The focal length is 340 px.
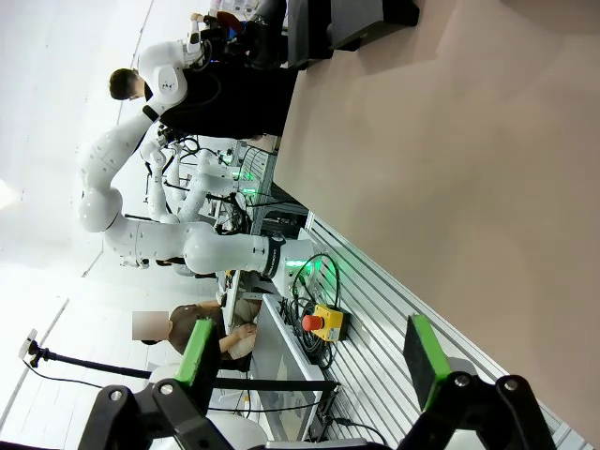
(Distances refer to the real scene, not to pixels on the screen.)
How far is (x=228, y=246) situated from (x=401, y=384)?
603 mm

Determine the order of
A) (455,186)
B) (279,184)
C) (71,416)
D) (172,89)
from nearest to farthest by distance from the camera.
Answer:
(455,186)
(172,89)
(279,184)
(71,416)

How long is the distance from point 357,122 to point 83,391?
2.985 m

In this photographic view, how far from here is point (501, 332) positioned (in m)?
0.261

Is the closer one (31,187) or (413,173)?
(413,173)

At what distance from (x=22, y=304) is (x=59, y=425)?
5.775ft

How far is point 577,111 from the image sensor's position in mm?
206

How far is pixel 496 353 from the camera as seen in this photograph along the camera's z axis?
260mm

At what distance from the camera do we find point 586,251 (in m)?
0.194

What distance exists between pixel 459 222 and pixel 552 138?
0.453 feet

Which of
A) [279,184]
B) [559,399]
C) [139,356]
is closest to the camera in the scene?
[559,399]

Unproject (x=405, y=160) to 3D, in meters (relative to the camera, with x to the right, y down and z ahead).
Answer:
(0.146, -0.099, 0.452)

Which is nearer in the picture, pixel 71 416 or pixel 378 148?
pixel 378 148

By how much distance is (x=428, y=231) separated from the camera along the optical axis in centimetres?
38.6

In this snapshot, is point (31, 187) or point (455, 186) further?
point (31, 187)

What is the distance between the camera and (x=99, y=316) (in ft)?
10.305

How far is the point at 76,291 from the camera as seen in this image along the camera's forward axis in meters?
3.391

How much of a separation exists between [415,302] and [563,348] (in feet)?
1.275

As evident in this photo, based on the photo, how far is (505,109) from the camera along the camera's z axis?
28.8 centimetres

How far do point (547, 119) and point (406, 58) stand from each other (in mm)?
300

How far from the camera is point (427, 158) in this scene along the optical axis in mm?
407

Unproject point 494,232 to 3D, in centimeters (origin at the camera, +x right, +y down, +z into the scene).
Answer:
(18.7, 0.0, 29.1)

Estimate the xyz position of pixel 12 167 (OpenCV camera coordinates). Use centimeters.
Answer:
(-412.1, -92.4, 352.1)
